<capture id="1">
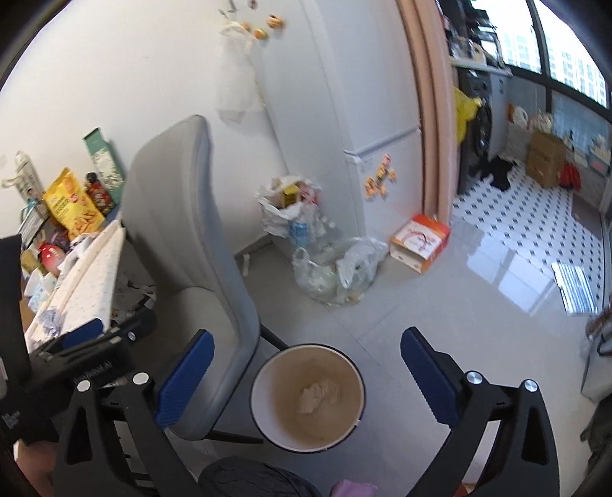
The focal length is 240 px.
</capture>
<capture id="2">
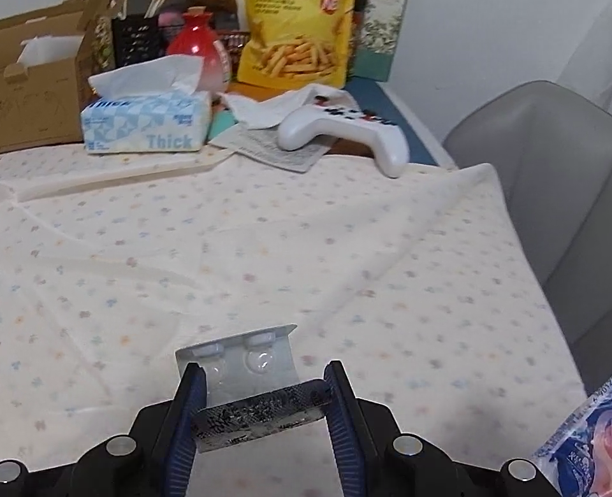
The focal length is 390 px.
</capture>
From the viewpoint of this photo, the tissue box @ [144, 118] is 37.7 cm away.
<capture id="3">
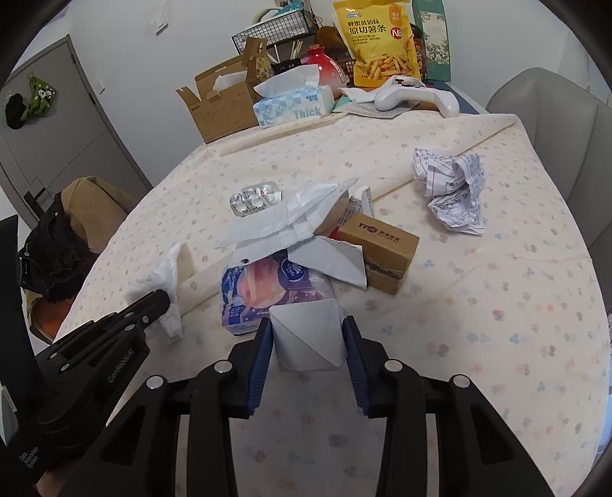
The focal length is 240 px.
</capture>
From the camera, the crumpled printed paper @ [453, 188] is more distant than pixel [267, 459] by 4.1 cm.
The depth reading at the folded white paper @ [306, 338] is 11.1 cm.
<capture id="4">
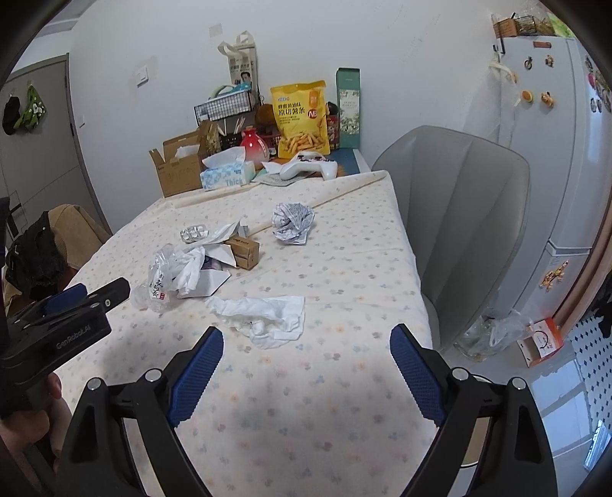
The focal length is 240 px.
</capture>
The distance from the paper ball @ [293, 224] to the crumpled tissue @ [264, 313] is 17.8 cm.
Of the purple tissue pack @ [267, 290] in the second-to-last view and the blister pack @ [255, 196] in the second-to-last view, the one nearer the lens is the purple tissue pack.
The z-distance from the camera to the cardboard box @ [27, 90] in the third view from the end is 35.9 cm.
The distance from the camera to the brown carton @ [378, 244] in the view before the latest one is 12.4 cm.
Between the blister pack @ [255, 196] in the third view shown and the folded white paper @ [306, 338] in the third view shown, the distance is 15.3 cm.
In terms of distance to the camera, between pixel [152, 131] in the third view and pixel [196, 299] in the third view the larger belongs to pixel [152, 131] in the third view.
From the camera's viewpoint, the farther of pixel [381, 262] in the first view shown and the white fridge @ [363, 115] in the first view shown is pixel [381, 262] in the first view shown.
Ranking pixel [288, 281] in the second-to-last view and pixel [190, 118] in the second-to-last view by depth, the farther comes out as pixel [190, 118] in the second-to-last view.
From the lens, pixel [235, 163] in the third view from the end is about 41.0 cm away.
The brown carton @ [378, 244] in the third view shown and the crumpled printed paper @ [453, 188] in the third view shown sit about 8.2 cm from each other.
